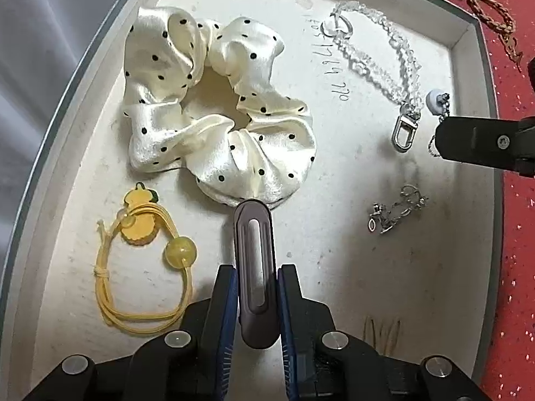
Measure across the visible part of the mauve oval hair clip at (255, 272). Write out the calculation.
Real span ≈ 5.9 cm
Edge pixels: (250, 200), (261, 349)
Apparent span = √((261 - 250)² + (349 - 200)²) = 149 px
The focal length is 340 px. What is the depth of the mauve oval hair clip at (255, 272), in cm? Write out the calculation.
Depth = focal length · real span / apparent span = 340 · 5.9 / 149 = 13.5 cm
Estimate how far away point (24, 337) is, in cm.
11.4
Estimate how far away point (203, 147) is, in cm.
13.1
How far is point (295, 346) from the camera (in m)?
0.079
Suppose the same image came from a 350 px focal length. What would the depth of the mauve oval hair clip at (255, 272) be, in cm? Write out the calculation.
Depth = focal length · real span / apparent span = 350 · 5.9 / 149 = 13.9 cm
